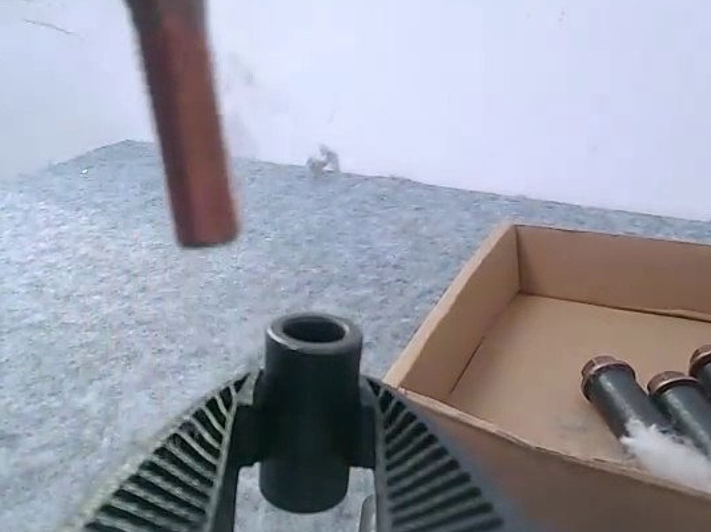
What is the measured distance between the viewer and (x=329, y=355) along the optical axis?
110 millimetres

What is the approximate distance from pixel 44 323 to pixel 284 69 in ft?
1.010

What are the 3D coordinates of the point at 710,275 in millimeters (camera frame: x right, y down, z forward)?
(162, 5, 278)

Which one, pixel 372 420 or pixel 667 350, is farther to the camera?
pixel 667 350

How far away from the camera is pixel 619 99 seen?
39.5 centimetres

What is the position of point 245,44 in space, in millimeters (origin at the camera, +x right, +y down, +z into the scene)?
(-100, -202, 546)

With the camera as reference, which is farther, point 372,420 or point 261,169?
point 261,169

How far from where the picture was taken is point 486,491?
8.8cm

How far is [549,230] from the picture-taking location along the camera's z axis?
11.91 inches

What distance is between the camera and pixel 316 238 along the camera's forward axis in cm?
41.5

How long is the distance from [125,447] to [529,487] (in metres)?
0.157

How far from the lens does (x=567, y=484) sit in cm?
17.3

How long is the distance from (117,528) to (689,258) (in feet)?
0.902

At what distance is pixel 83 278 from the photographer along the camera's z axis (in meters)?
0.384

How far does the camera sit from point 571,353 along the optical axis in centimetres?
27.4

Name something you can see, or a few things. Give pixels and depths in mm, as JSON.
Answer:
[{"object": "black sleeve", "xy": [309, 398], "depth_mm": 111}, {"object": "box", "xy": [479, 305], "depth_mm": 276}]

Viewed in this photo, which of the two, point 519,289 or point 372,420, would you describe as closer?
point 372,420

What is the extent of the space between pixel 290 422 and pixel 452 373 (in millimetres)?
148
